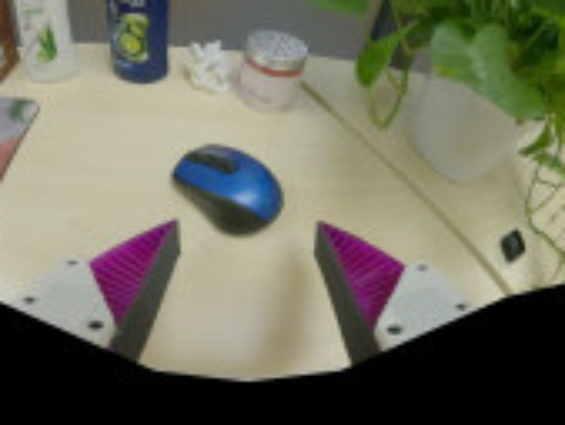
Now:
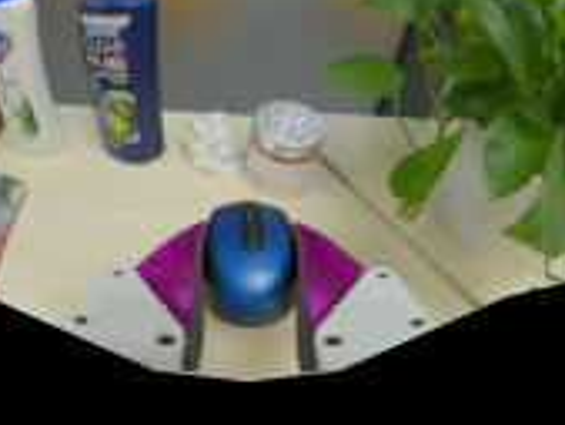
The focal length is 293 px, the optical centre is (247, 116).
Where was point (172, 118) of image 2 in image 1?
[176, 50]
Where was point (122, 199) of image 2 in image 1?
[129, 110]
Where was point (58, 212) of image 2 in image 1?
[70, 122]
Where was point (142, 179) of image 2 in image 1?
[146, 96]
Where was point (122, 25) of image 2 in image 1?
out of view
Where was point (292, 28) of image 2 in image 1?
out of view
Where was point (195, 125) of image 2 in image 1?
[196, 50]
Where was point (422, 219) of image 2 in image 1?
[396, 141]
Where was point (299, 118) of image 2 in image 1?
[285, 43]
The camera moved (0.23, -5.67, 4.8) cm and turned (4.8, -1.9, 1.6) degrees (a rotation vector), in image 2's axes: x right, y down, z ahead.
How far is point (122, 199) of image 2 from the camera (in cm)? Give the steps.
Same point in image 1: (129, 110)
Lens distortion: too large to triangulate
Depth ≈ 25.2 cm
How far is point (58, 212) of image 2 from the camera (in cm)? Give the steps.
Same point in image 1: (70, 122)
Lens distortion: too large to triangulate
Depth ≈ 22.3 cm
